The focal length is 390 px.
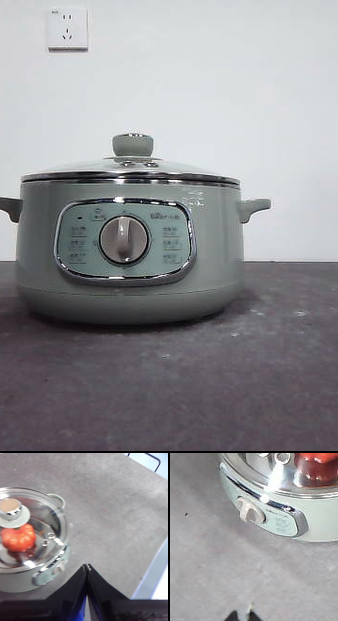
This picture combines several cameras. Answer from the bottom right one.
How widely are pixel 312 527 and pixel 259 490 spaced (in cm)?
7.5

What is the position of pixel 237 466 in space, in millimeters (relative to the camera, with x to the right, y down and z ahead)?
(-18, -73, 405)

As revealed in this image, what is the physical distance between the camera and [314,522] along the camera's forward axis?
417 millimetres

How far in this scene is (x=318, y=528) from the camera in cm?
43.0

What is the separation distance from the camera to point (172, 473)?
578 mm

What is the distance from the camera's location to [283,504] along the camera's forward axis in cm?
39.4

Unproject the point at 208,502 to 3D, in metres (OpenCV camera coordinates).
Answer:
(-0.064, -0.050, 0.550)

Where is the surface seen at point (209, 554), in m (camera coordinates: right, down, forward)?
(-0.060, 0.024, 0.520)

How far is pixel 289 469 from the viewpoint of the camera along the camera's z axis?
50.0cm

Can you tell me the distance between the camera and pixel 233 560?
51.1 cm

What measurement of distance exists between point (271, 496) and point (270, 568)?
134 mm

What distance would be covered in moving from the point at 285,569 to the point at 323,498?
0.145 metres

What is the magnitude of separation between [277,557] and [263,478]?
0.458 feet

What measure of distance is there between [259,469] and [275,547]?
10.2cm

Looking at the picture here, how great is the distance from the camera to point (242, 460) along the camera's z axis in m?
0.409

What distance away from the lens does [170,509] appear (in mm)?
555

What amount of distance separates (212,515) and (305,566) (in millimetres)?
149

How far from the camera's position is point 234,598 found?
1.613 feet
